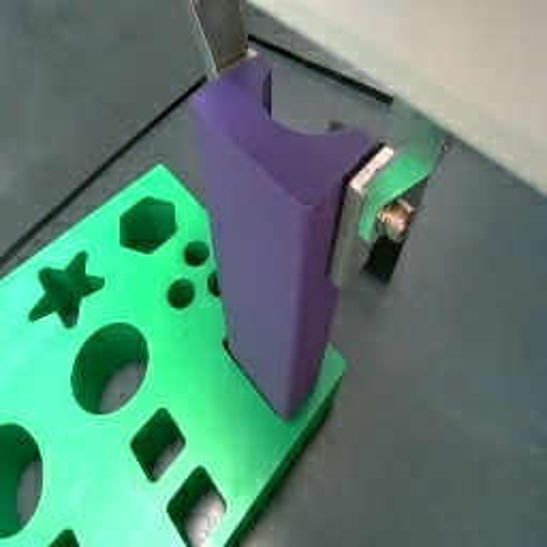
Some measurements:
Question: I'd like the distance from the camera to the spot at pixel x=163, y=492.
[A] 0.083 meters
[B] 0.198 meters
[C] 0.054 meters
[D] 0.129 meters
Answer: B

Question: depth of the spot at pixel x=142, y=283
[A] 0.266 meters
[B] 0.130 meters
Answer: A

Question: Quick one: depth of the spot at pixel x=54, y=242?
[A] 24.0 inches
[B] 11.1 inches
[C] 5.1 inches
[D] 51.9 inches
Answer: B

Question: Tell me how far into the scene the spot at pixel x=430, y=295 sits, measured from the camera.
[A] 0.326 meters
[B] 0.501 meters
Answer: A

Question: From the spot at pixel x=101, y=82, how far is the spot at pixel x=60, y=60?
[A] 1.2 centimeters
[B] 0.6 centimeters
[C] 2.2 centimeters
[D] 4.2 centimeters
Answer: D

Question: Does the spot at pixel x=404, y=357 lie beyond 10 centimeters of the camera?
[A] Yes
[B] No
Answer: A

